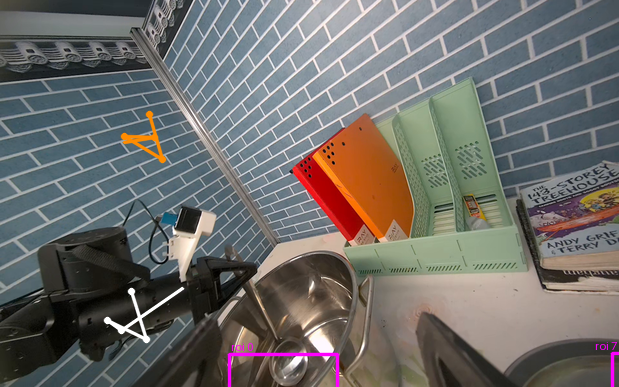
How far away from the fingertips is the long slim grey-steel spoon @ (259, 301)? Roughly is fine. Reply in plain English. Estimated at 325 mm.
